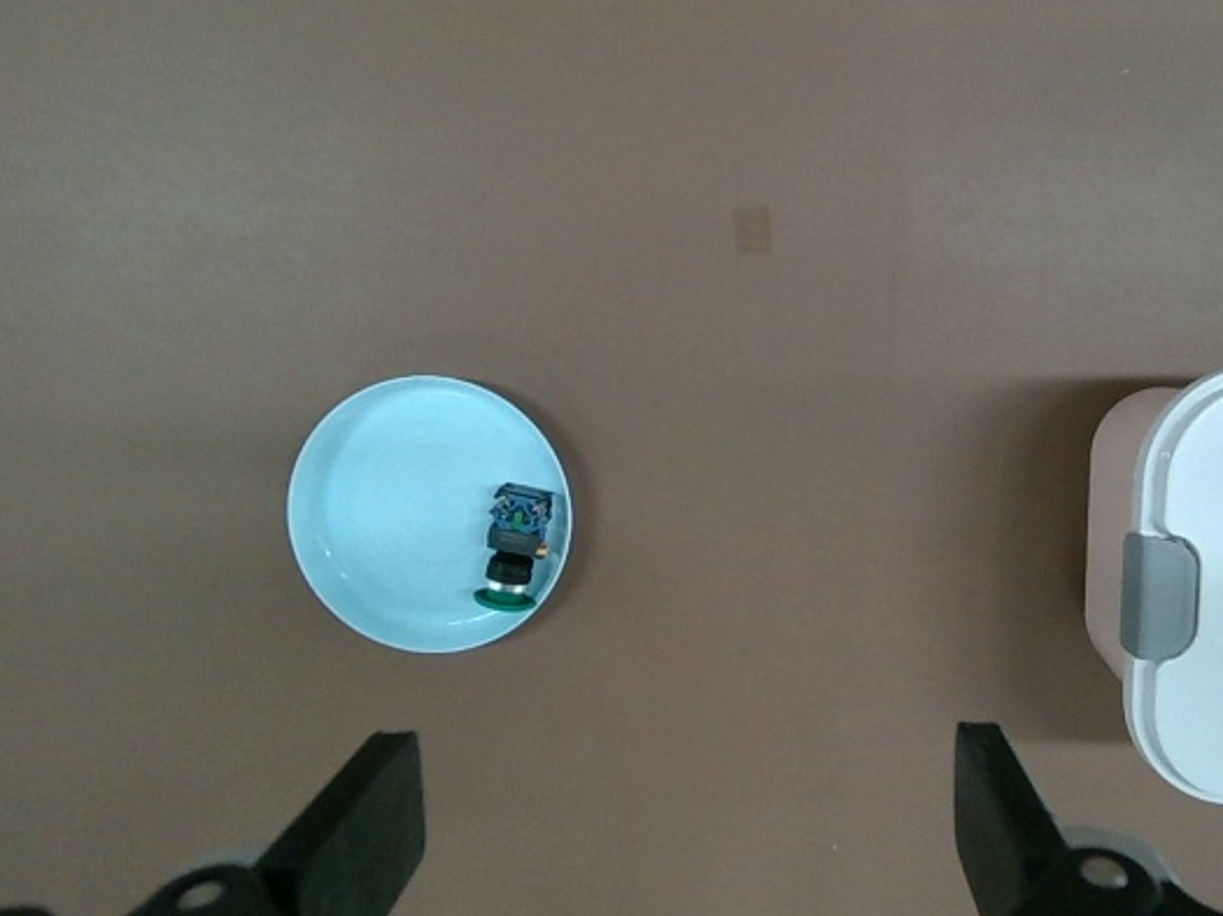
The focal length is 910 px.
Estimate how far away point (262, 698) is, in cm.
61.4
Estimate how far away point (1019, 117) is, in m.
0.58
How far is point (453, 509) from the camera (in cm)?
59.9
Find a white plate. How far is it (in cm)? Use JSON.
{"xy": [399, 474], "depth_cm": 59.5}
